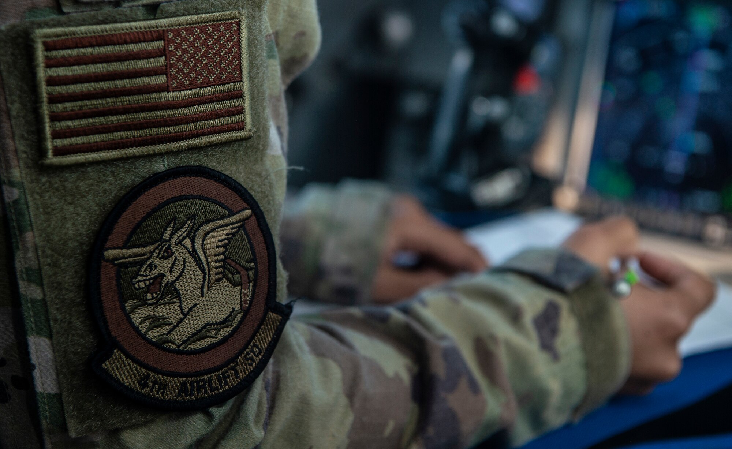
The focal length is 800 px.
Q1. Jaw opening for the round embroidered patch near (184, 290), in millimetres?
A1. 87 mm

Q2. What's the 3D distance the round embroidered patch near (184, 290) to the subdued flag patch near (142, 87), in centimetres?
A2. 9 cm

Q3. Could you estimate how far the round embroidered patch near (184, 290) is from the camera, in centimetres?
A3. 35 cm

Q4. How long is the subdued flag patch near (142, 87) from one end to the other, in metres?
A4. 0.09 m

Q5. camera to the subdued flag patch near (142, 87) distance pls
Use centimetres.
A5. 33 cm

